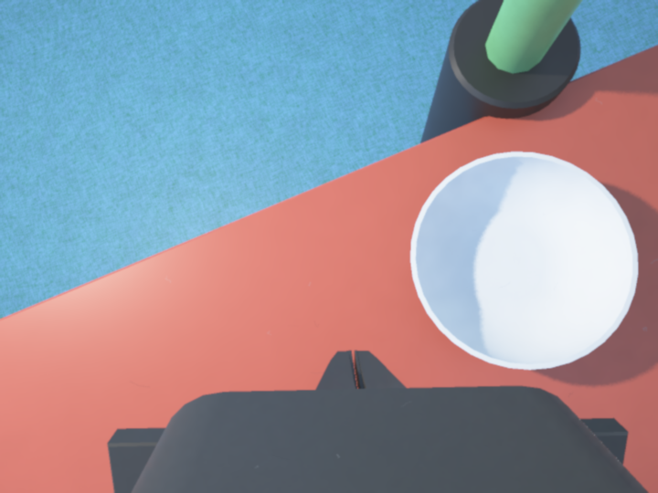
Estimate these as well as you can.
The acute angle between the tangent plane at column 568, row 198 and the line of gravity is 38°.
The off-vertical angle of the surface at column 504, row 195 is 54°.
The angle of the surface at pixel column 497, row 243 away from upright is 90°.
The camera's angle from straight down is 10°.
